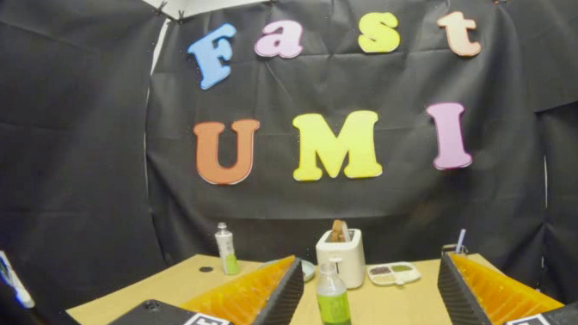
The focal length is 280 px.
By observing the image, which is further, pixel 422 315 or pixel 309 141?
pixel 309 141

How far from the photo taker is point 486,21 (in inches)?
35.46

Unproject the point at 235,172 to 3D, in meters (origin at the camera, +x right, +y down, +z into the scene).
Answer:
(-0.231, 0.049, 1.164)

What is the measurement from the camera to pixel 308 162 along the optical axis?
3.569ft

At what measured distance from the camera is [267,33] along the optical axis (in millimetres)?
1211

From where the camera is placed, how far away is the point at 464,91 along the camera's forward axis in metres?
0.924

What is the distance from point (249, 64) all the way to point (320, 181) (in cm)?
69.0

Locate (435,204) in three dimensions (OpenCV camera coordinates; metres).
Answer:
(0.538, 0.189, 0.924)

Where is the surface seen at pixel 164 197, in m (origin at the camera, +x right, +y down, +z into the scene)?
(-0.613, 0.192, 1.229)

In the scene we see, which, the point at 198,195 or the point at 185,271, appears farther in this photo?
the point at 198,195

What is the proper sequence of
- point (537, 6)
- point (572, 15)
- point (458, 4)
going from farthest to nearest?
point (458, 4) → point (537, 6) → point (572, 15)

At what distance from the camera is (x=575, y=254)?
53.7cm

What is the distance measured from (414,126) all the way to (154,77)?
4.240ft

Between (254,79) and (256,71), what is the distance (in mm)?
44

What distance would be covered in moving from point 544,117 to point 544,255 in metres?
0.707

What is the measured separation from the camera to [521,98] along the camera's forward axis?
0.833m

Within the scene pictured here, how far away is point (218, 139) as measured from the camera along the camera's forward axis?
1205 millimetres

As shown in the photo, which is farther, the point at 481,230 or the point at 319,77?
the point at 319,77

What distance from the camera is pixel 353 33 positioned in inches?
43.26

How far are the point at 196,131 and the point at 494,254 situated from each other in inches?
55.80

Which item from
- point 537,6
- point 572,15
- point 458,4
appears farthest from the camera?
point 458,4

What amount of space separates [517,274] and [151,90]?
6.468 ft

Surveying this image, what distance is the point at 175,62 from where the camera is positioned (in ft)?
4.279
